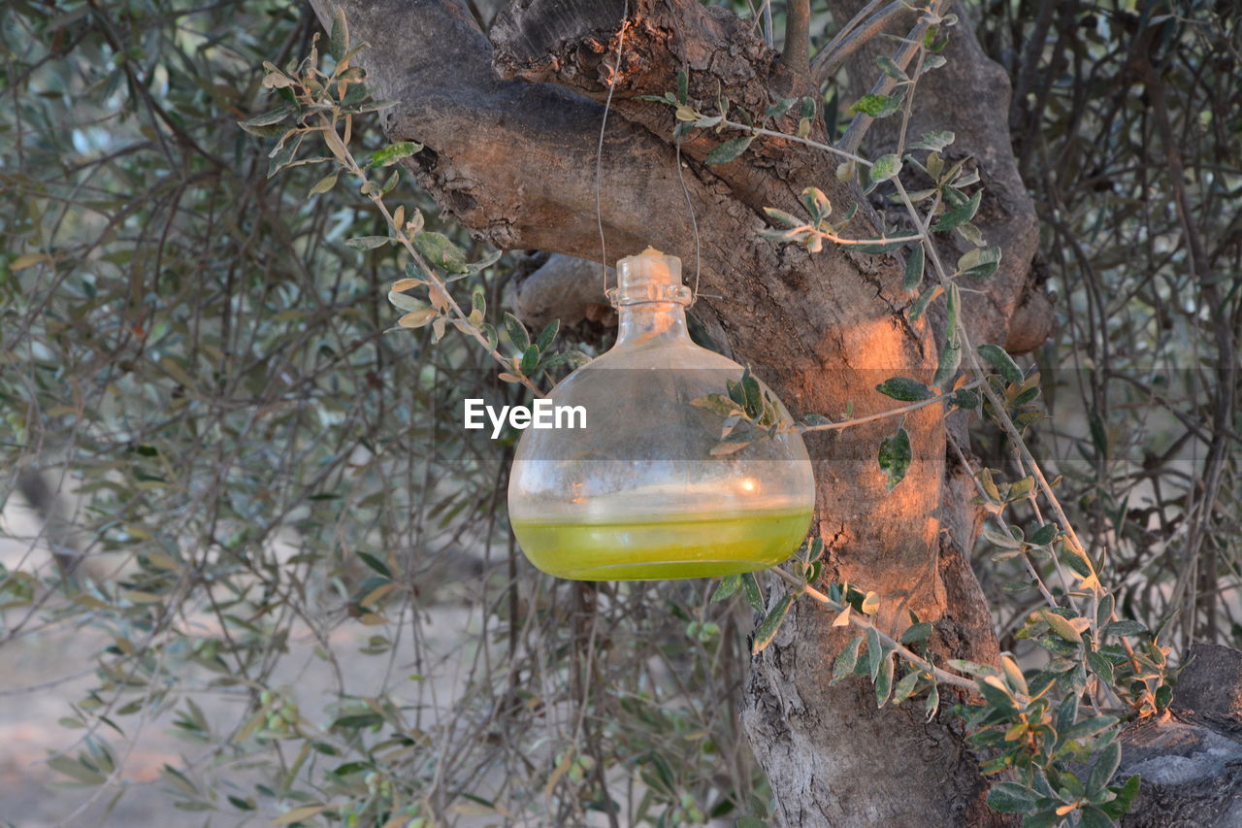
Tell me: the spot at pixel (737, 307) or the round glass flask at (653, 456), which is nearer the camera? The round glass flask at (653, 456).
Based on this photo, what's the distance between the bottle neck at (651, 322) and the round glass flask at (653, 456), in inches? 4.7 in.
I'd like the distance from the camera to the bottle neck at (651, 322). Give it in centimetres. 111.0 cm.
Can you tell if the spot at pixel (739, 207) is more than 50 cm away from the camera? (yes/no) Yes.
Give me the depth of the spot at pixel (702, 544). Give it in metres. 1.015 m.
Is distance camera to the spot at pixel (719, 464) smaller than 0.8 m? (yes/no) No.
